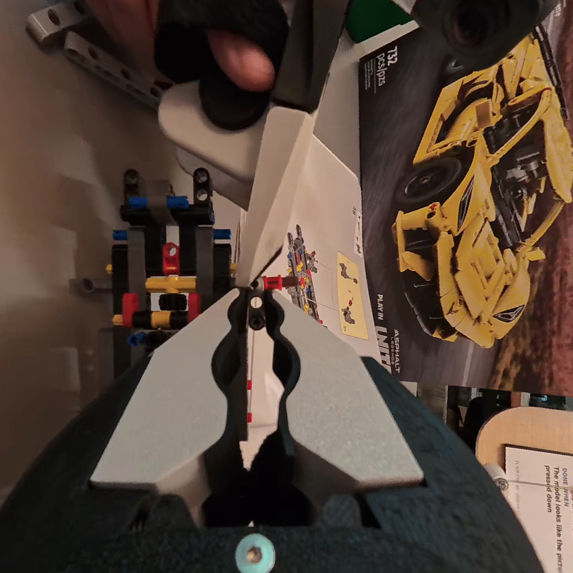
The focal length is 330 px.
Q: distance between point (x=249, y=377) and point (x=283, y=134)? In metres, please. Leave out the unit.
0.160
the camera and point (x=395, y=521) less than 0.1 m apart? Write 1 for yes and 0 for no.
1
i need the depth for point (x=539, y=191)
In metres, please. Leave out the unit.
0.329
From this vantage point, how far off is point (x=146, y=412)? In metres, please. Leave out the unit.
0.072
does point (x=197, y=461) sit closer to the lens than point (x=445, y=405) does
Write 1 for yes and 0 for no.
1
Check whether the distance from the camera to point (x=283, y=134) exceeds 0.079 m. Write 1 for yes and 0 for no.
1
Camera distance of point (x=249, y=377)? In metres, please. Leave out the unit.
0.228
